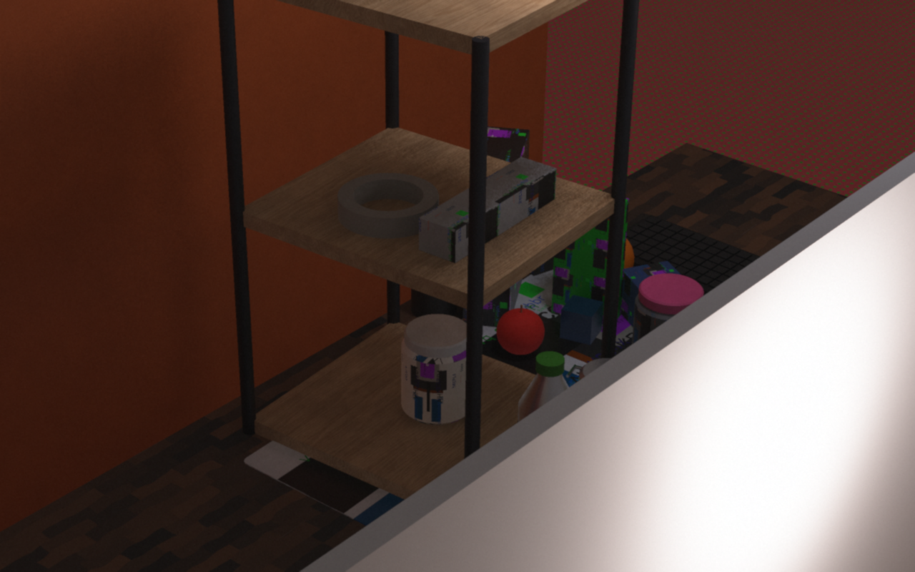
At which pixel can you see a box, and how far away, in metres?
(503,209), 1.797 metres

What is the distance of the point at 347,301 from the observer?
104.06 inches

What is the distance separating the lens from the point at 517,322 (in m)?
2.11

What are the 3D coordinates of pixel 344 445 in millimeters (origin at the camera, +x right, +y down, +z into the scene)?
(-128, 181, 1938)

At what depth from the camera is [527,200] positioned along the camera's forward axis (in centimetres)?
183.2

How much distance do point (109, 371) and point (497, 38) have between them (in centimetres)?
93.1

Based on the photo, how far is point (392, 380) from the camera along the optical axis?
205.9 centimetres

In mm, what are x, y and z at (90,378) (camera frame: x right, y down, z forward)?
(-486, 123, 2266)

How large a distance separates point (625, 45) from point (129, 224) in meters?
0.76

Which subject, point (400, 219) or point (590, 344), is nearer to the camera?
point (400, 219)

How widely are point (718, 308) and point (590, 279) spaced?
0.92 metres

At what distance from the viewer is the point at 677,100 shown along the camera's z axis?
4.47m

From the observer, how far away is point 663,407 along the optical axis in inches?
49.15

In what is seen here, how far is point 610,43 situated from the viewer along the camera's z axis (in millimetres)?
4813

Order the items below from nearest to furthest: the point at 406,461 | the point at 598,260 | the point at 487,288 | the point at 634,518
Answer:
the point at 634,518
the point at 487,288
the point at 406,461
the point at 598,260

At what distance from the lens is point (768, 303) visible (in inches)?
52.40

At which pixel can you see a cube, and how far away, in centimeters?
(581, 319), 215.5 centimeters

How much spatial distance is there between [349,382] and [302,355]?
55.8 cm

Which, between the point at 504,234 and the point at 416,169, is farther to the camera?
the point at 416,169
